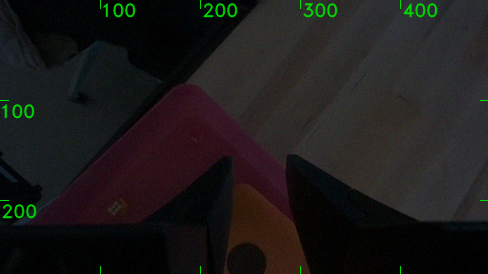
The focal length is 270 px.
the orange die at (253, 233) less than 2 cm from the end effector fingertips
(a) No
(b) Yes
a
